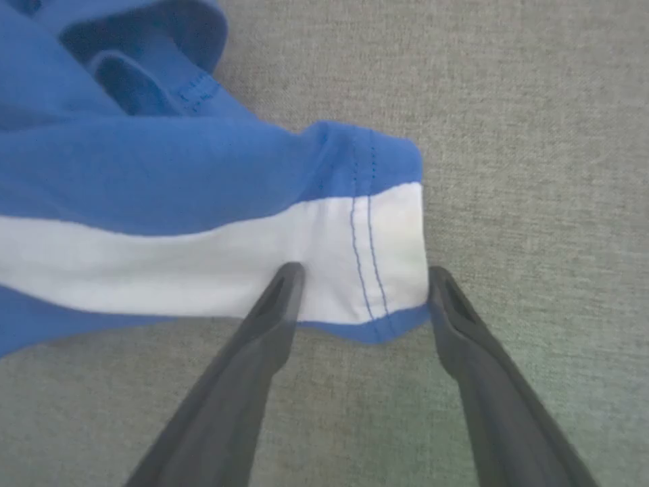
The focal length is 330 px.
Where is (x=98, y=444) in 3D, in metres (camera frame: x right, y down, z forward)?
(-0.082, 0.073, 0.124)

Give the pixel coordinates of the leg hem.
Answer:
(385, 237)

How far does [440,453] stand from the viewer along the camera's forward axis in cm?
9.4

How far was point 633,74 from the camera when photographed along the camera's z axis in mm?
85

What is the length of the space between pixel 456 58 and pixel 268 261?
0.277 ft

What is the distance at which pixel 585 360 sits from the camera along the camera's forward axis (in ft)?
0.28

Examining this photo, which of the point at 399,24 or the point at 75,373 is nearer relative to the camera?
the point at 399,24

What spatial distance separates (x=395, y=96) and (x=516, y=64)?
36 mm

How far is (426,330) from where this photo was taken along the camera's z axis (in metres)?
0.10

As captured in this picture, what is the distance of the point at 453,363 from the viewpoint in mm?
78

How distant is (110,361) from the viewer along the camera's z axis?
0.12 m

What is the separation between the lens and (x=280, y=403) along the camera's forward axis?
10.7 centimetres

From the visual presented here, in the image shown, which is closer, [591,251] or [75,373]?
[591,251]

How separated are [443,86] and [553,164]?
0.04 meters

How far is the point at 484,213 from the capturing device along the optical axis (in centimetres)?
9.5

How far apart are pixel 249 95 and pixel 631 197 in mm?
121

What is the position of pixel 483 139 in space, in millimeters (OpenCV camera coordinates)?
(47, -31, 94)

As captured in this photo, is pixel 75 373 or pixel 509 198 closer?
pixel 509 198
